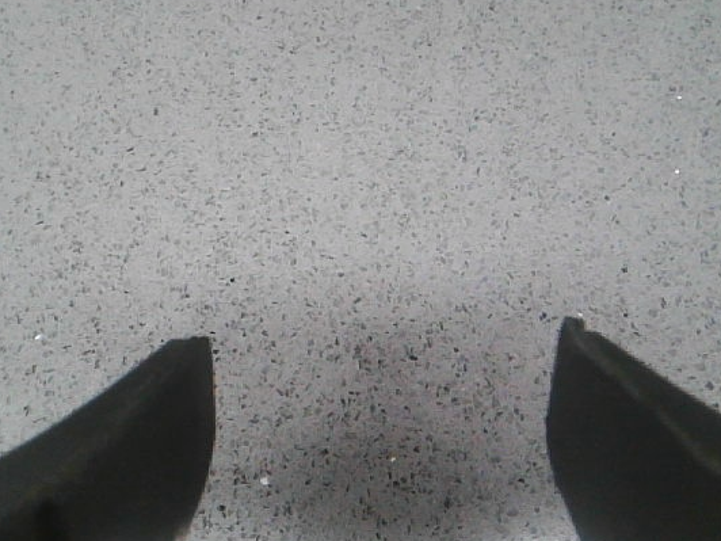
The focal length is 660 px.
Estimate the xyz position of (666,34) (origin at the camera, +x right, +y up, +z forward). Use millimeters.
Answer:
(148, 114, 312)

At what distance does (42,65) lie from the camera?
32.0cm

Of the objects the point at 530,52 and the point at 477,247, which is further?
the point at 530,52

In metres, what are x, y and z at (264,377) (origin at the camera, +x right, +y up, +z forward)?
(-0.038, -0.043, 0.272)

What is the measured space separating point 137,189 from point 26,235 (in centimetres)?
5.0

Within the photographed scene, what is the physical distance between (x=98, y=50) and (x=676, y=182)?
27.7cm

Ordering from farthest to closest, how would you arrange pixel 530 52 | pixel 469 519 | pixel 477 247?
pixel 530 52 → pixel 477 247 → pixel 469 519

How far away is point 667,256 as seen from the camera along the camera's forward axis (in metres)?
0.280

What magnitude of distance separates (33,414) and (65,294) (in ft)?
0.159

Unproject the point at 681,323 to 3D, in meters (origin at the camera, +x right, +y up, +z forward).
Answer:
(0.131, -0.021, 0.272)

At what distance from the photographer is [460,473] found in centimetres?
25.9

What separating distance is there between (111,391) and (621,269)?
236 mm

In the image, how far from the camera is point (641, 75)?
1.005 feet

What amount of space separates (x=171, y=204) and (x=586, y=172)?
7.29 inches

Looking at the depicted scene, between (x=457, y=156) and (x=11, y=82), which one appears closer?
(x=457, y=156)

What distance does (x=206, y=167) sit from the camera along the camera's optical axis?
0.987ft

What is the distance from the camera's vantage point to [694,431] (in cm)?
7.9

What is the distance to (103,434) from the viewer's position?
8.1 centimetres

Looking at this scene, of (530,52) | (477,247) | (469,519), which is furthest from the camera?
(530,52)

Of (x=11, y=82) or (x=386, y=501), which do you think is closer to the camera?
(x=386, y=501)

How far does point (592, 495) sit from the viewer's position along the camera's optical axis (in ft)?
0.327

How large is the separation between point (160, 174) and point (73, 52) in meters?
0.082

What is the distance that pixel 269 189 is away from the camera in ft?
0.973
